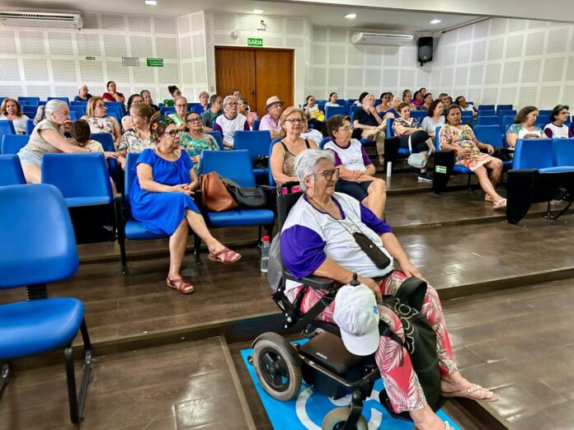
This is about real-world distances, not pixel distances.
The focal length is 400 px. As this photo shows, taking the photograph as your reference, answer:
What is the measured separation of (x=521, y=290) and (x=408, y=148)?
128 inches

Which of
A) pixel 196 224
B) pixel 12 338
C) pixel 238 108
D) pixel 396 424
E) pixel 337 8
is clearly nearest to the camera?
pixel 12 338

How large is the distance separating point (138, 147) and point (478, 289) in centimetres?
292

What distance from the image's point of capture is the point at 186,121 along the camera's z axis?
11.8 feet

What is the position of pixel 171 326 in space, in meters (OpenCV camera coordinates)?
(-0.61, 0.59, 2.13)

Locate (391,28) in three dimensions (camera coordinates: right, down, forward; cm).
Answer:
(304, -544, 1170)

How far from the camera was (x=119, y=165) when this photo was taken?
3.76m

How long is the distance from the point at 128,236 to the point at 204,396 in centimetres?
125

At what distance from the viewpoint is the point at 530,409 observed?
5.51ft

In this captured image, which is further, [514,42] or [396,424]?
[514,42]

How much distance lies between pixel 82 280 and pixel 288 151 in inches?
69.5

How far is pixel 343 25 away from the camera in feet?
37.2

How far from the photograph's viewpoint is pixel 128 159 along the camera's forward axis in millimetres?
2883

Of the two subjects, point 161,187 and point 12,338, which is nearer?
point 12,338

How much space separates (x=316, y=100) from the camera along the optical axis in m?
10.2

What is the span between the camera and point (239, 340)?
2.23 m

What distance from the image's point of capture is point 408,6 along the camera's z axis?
6695 mm

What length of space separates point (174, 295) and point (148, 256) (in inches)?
29.1

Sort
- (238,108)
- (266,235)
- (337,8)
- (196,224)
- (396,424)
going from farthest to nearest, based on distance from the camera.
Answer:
(337,8) → (238,108) → (266,235) → (196,224) → (396,424)

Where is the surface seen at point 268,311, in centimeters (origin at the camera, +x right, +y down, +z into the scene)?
(-11, 55, 229)

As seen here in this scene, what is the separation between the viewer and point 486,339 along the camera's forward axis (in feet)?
7.17

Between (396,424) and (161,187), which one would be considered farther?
(161,187)

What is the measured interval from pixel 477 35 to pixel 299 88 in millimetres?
5101
